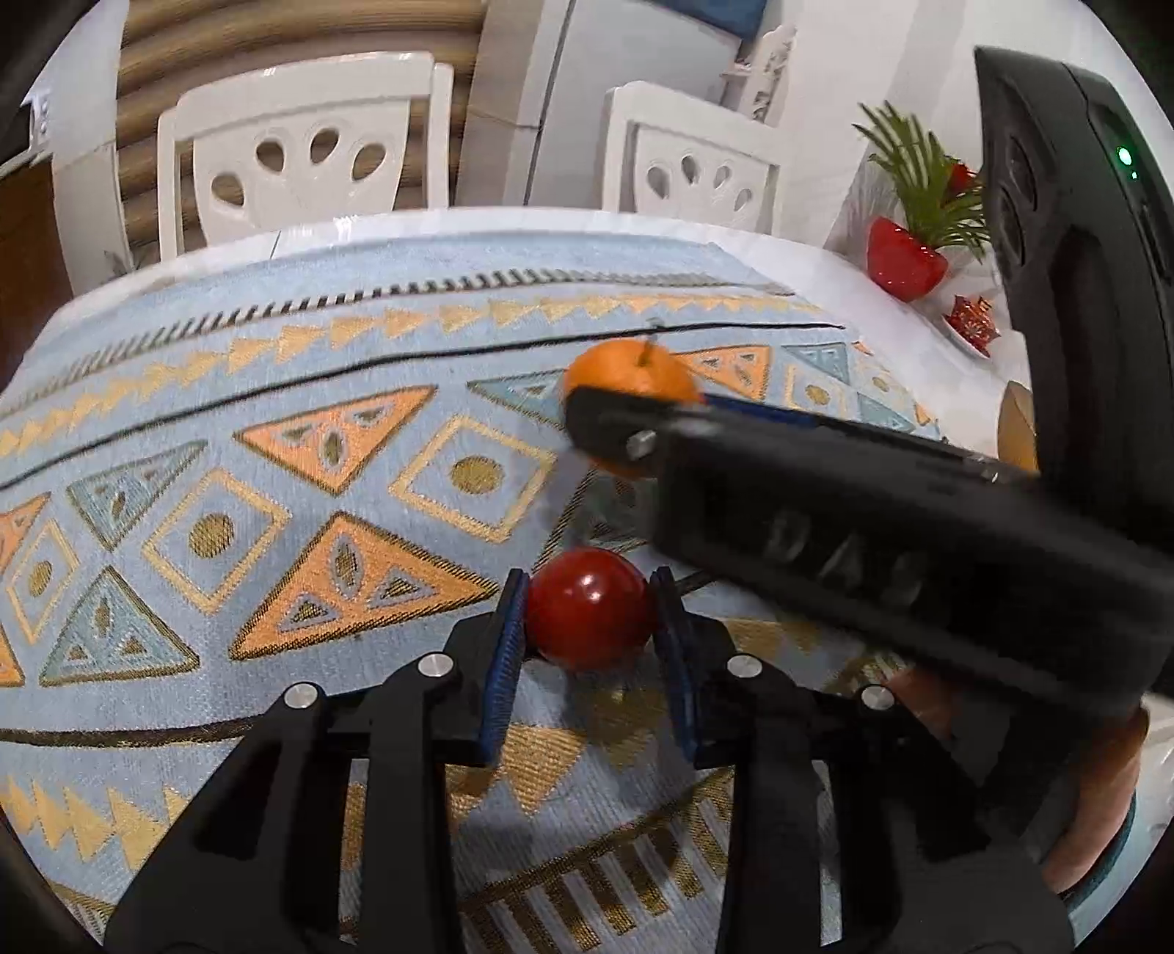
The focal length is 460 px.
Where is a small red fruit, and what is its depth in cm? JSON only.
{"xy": [588, 607], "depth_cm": 10.1}
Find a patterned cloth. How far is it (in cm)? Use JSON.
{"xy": [271, 475], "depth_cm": 13.3}
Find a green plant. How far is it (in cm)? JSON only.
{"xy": [910, 153], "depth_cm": 42.7}
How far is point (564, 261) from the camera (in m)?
0.30
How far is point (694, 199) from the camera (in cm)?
57.9
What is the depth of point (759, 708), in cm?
6.3
